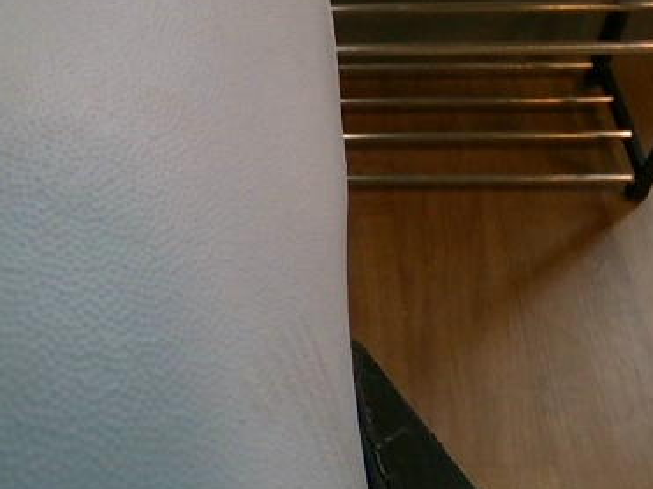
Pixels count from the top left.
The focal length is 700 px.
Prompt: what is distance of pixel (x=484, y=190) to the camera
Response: 71.8 cm from the camera.

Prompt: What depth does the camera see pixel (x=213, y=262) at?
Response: It's 6.3 cm away.

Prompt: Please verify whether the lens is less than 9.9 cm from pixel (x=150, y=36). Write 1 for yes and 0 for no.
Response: 1

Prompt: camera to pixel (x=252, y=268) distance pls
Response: Looks like 6.6 cm.

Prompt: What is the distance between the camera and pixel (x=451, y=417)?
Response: Close to 57.7 cm.

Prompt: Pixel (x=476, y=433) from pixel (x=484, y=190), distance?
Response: About 25.5 cm, straight-line.

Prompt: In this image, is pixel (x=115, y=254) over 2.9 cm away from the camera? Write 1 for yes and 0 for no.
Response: 1

